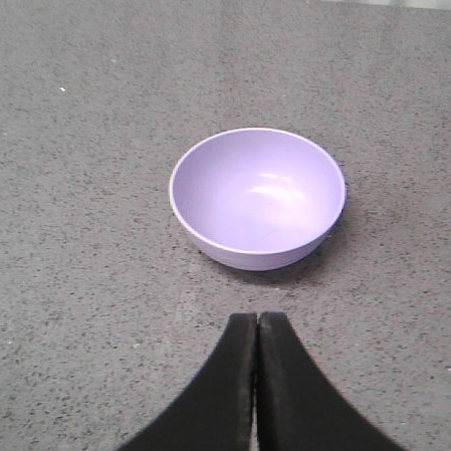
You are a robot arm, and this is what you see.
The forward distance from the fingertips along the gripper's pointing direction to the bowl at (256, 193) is 0.31 m.
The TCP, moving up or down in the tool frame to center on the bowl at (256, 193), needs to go 0.06 m down.
